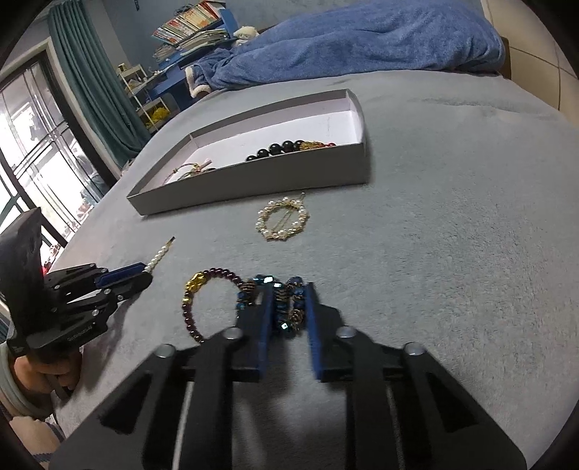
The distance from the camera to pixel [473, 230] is 0.106m.
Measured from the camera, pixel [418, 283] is 0.102m away.
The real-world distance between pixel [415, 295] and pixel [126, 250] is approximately 0.295m.
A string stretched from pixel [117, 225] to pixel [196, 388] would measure 0.356m.
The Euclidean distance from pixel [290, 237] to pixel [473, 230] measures 0.127m.
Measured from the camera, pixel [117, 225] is 0.289m away.
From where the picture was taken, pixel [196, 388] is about 0.048m away.
